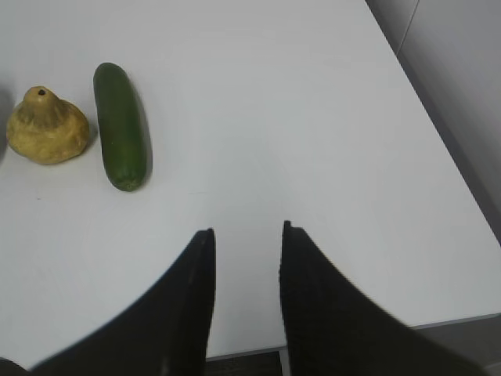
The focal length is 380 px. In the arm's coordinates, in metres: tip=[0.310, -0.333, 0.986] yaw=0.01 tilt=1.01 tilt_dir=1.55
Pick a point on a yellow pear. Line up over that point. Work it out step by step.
Yellow pear: at (48, 129)
Going straight down, the gripper lands at: (235, 357)
Gap right in the image ≈ -0.175 m
Gap up in the image ≈ 0.191 m
Image right, in the arm's axes = (cos(yaw), sin(yaw)) = (cos(0.01), sin(0.01)) = (1.000, 0.010)
Image up, in the arm's axes = (-sin(yaw), cos(yaw)) = (-0.010, 1.000)
Move = gap right × image right + gap up × image up = -0.175 × (1.000, 0.010) + 0.191 × (-0.010, 1.000) = (-0.177, 0.189) m
Goal = tip + move = (0.310, -0.333) + (-0.177, 0.189) = (0.133, -0.144) m
Distance to move = √((-0.177)² + 0.189²) = 0.259 m
Lined up to begin with (within 0.02 m)? 0.259 ≥ 0.02, so no
